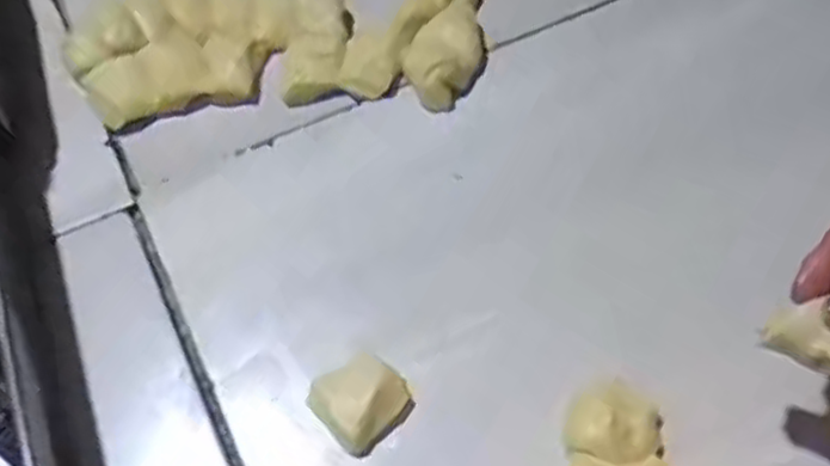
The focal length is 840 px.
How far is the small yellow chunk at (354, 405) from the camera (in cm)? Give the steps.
Edges: (329, 431), (398, 372)
Actual size ≈ 4.7 cm
Size in the image = √((398 - 329)² + (431 - 372)²) = 91 px
Depth = focal length × actual size / size in the image = 840 × 4.7 / 91 = 43.4 cm
